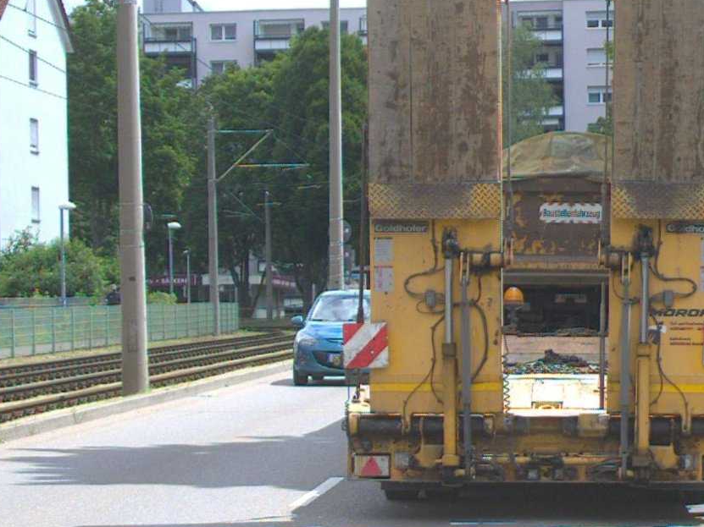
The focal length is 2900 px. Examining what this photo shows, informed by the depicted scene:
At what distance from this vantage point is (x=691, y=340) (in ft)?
58.0

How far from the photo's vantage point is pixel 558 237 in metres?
28.9

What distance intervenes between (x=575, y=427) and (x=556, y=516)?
1067mm

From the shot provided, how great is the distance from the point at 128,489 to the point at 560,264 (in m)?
8.68

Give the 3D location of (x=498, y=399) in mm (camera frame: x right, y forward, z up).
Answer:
(897, 17728, -829)

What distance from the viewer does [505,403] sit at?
1783cm

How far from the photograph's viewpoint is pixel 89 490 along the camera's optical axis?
69.1 ft

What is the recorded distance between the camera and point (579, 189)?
28817 millimetres

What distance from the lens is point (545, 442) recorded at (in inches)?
712

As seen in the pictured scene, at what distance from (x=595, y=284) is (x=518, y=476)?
11.5 metres

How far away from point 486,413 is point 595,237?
11.2 meters

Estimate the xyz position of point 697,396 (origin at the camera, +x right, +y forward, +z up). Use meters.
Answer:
(2.12, 17.76, -0.81)

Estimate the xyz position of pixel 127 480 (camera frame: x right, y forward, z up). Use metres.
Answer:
(-1.70, 22.08, -1.64)

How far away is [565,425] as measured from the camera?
17978mm

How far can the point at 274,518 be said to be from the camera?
18.6m

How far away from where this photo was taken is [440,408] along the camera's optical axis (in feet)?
58.6
